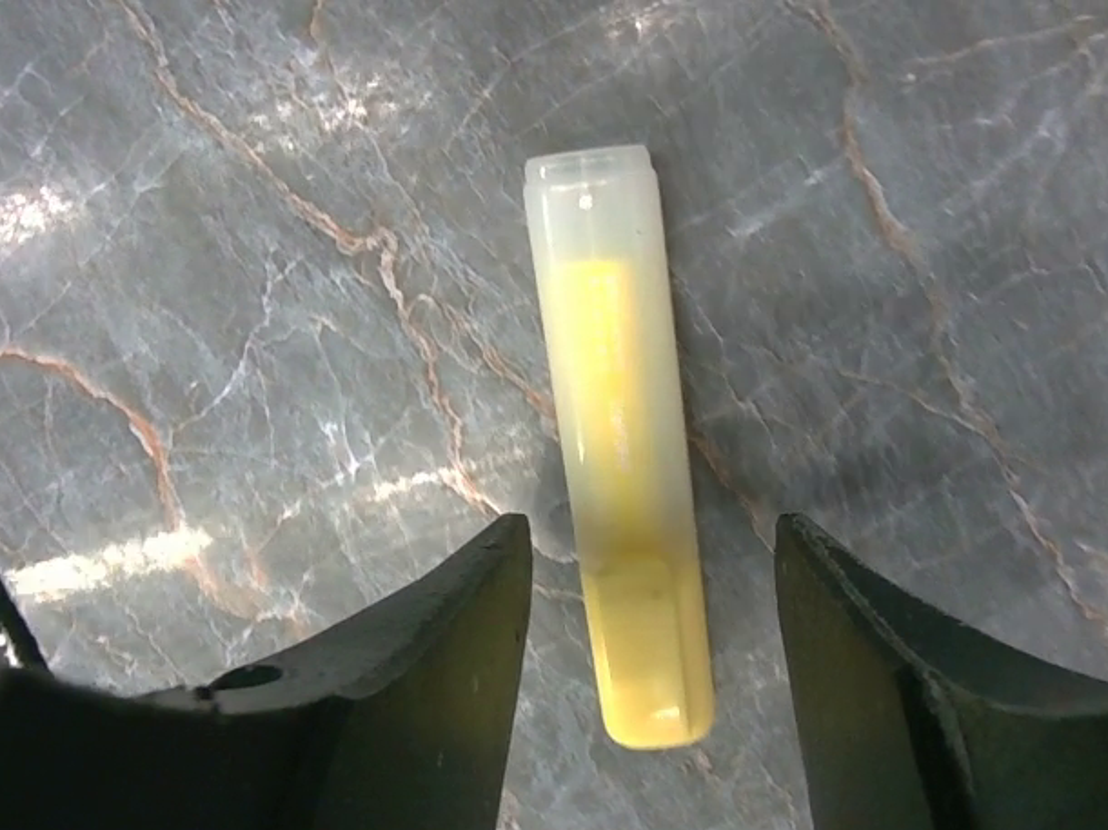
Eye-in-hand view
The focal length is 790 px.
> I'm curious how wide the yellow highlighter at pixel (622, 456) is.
2.3 centimetres.
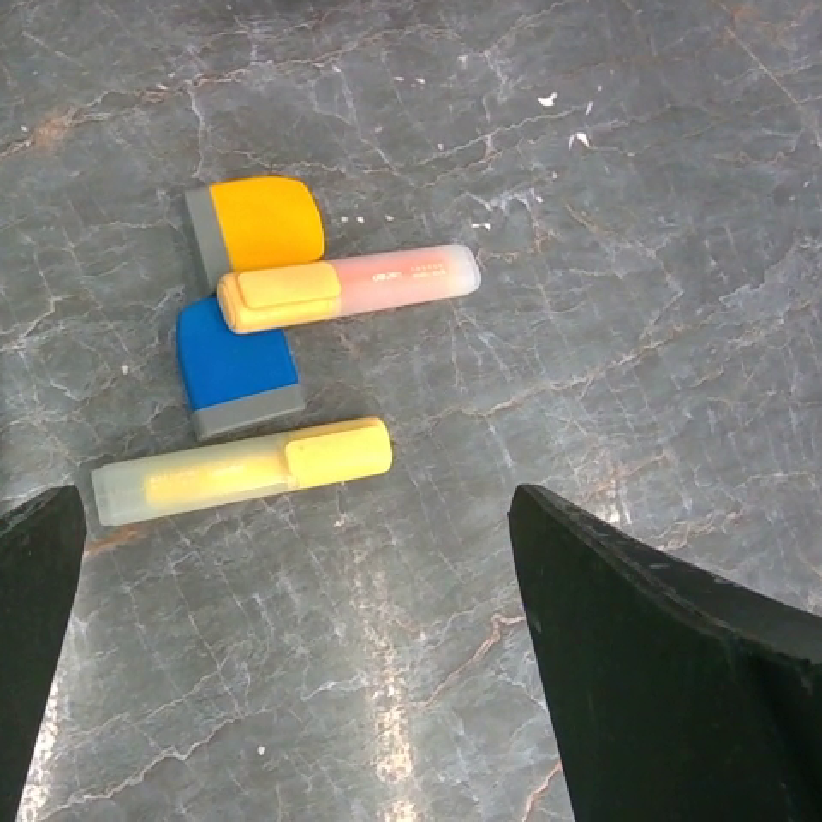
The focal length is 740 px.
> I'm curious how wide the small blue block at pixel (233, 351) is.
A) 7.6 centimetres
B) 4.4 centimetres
B
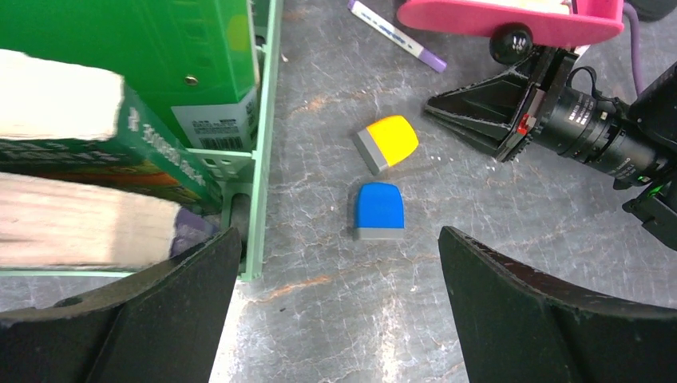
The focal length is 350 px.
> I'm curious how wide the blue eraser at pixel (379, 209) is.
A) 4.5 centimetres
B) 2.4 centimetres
A
